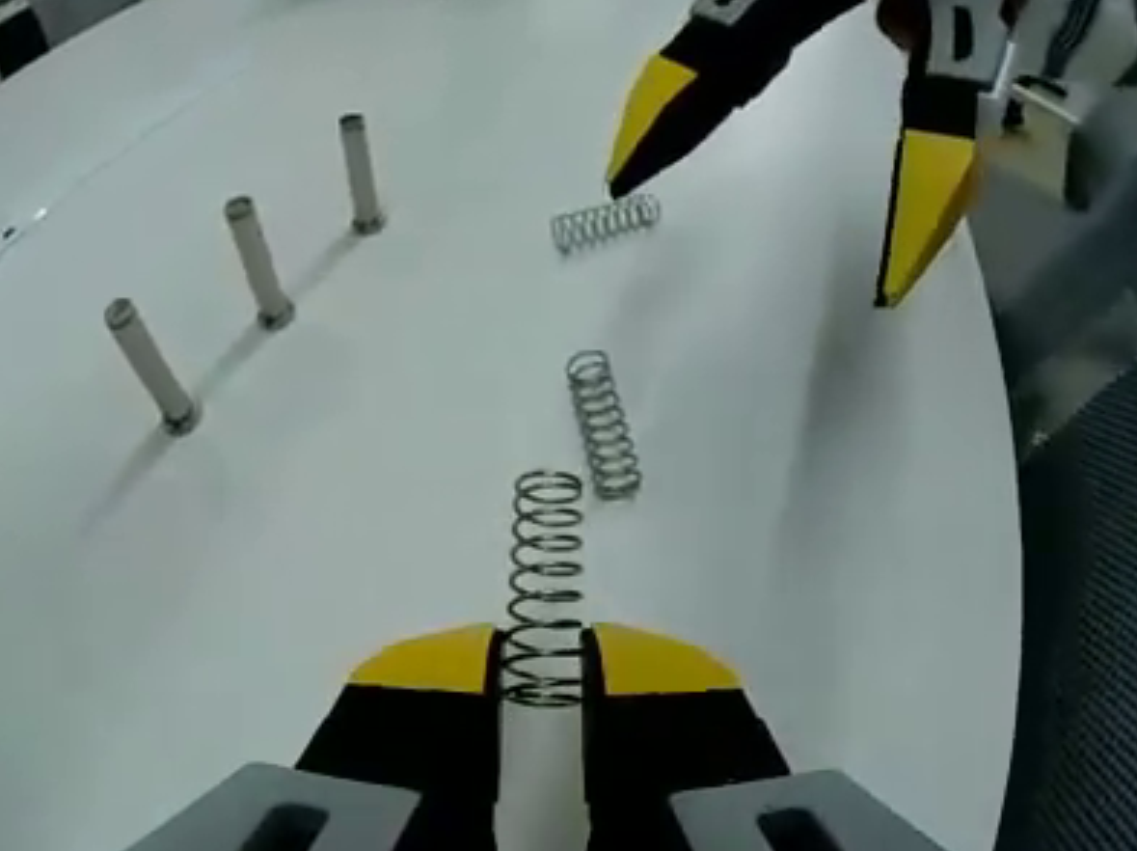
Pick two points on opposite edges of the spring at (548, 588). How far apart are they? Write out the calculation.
Real size ≈ 2.0 cm
Edges: (510, 587), (580, 590)
Apparent size = √((580 − 510)² + (590 − 587)²) = 70 px
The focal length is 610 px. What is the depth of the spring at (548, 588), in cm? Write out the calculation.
Distance = focal length × real size / apparent size = 610 × 2.0 / 70 = 17.4 cm
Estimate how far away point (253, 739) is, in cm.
13.1
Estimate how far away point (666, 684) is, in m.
0.080
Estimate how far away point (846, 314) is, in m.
0.251
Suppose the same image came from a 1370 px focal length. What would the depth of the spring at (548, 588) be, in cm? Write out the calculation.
Distance = focal length × real size / apparent size = 1370 × 2.0 / 70 = 39.1 cm
